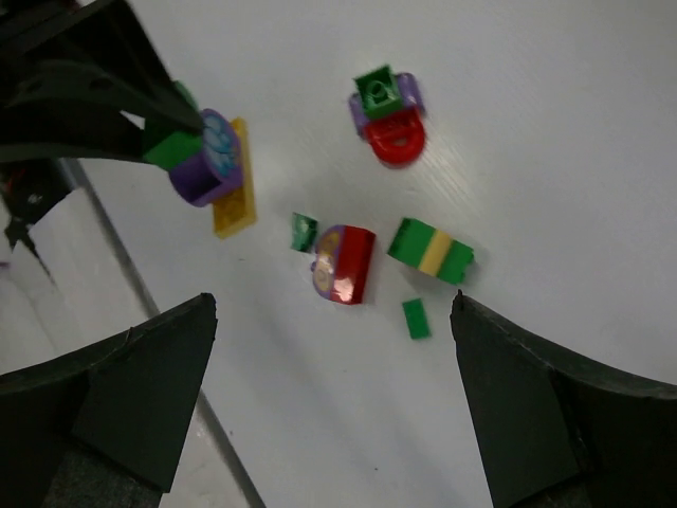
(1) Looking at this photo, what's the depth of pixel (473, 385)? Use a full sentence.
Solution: The distance from the camera to pixel (473, 385) is 4.8 in.
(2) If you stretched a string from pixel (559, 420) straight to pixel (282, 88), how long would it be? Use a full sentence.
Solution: Pixel (559, 420) and pixel (282, 88) sit about 15.7 in from each other.
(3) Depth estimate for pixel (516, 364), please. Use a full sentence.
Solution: Seen from the camera, pixel (516, 364) lies at a depth of 3.6 in.
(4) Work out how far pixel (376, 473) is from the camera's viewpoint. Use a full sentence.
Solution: In this image, the depth of pixel (376, 473) is roughly 13.8 in.
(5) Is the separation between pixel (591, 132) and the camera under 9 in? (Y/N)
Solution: N
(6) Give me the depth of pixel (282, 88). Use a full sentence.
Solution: From where the picture was taken, pixel (282, 88) is about 16.1 in away.
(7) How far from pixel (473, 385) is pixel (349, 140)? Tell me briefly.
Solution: Straight-line distance, pixel (349, 140) to pixel (473, 385): 11.7 in.
